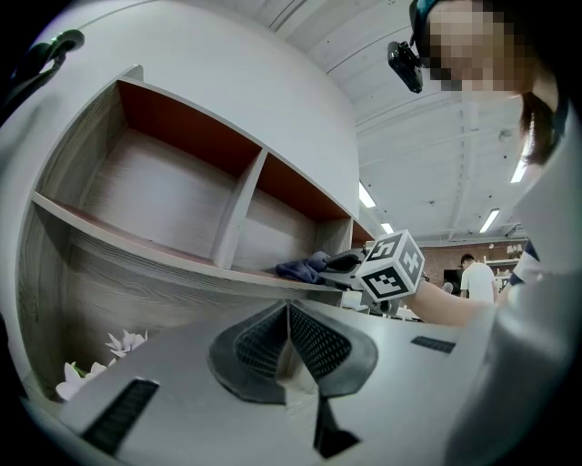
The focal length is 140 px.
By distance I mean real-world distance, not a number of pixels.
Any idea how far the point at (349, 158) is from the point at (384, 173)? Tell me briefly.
About 190.1 cm, straight-line.
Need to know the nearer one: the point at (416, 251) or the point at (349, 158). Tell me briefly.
The point at (416, 251), I think.
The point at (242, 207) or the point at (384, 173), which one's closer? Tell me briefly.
Looks like the point at (242, 207).
